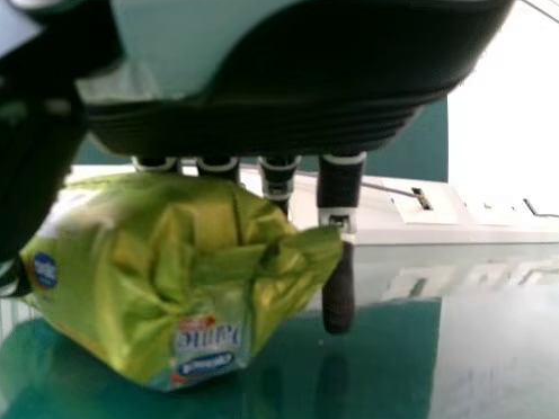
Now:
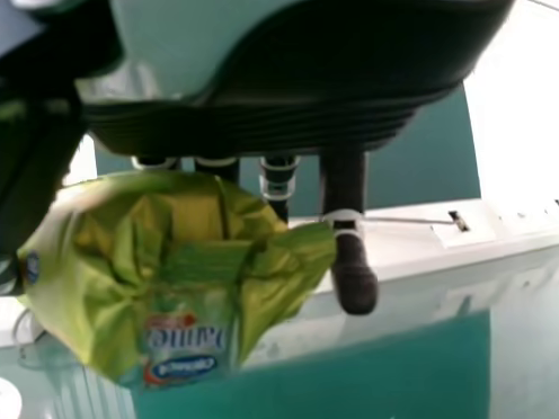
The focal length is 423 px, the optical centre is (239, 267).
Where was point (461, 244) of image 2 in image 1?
[421, 222]
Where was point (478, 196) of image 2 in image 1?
[445, 180]
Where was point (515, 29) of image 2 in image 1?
[508, 26]
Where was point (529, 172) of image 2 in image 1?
[500, 168]
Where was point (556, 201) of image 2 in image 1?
[524, 200]
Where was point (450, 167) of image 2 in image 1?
[420, 145]
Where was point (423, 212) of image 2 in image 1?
[384, 181]
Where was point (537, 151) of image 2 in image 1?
[511, 149]
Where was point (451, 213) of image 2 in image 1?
[414, 190]
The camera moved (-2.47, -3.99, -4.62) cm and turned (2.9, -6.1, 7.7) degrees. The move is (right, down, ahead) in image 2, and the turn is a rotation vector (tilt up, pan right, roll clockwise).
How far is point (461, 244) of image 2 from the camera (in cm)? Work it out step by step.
Same point in image 1: (421, 222)
Lens distortion: too large to triangulate
Estimated depth ≈ 58.4 cm
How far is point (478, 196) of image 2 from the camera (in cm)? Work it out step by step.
Same point in image 1: (445, 180)
Lens distortion: too large to triangulate
Estimated depth ≈ 70.2 cm
